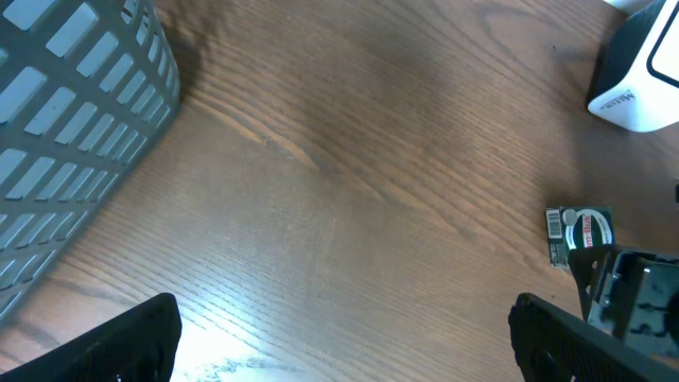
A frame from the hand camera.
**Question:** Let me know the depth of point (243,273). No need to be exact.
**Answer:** 329 mm

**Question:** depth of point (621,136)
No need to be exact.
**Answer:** 409 mm

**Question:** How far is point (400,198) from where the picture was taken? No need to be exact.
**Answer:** 360 mm

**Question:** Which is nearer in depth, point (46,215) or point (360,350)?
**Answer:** point (46,215)

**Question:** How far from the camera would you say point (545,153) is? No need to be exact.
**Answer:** 391 mm

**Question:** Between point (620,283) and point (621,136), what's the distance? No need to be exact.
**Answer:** 249 mm

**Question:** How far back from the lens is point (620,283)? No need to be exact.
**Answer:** 246 mm

